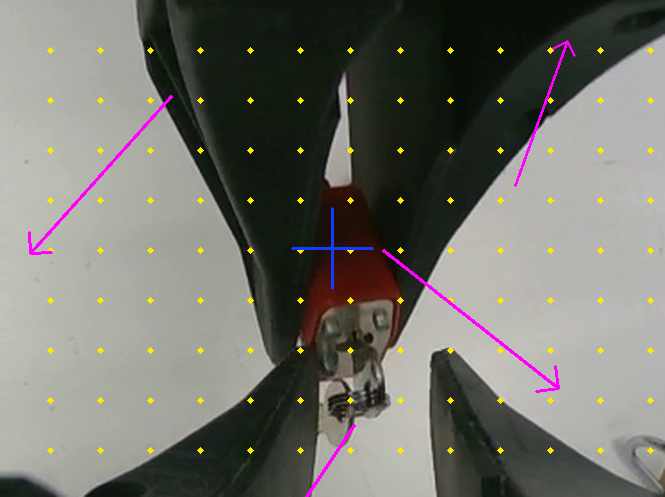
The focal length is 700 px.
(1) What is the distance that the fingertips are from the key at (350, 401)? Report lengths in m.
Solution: About 0.009m.
